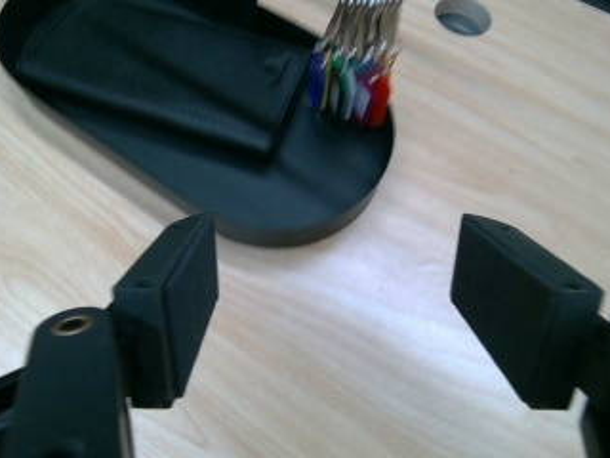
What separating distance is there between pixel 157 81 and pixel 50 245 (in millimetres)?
128

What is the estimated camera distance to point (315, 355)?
233 millimetres

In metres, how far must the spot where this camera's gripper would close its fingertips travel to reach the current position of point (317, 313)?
0.14

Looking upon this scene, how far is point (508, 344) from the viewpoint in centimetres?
8.4

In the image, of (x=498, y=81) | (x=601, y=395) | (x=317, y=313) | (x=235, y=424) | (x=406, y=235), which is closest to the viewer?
(x=601, y=395)

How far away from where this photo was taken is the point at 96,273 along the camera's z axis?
0.24m

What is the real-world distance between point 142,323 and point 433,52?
33.7 centimetres

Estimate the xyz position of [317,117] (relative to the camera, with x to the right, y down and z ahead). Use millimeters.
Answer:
(9, -80, 296)

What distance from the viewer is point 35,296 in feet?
0.78

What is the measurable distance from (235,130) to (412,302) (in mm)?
155

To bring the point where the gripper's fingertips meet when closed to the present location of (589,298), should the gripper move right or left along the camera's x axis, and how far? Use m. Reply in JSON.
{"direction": "right", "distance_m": 0.040}

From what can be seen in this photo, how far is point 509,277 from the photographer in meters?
0.08

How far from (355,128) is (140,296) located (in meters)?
0.25

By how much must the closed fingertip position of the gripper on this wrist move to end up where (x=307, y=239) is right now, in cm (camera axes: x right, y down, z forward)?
(-0.6, 0.0, 14.0)

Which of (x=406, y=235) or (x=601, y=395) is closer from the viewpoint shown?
(x=601, y=395)

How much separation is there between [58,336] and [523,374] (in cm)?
8.3

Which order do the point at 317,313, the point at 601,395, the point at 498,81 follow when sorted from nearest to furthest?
the point at 601,395
the point at 317,313
the point at 498,81

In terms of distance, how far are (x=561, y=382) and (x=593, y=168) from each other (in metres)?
0.28

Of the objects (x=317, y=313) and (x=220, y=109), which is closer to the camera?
(x=317, y=313)

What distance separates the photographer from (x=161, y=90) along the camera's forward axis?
279 mm

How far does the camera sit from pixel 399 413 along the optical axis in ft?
0.73

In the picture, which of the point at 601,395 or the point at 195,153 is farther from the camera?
the point at 195,153

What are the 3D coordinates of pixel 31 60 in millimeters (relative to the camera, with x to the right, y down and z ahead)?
(-190, -117, 283)

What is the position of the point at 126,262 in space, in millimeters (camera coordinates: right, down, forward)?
(-107, 20, 248)

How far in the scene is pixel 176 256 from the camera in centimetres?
8.3

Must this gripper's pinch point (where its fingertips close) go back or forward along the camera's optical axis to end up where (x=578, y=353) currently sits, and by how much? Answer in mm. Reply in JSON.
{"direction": "back", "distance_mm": 39}

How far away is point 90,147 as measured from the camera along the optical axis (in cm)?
27.9
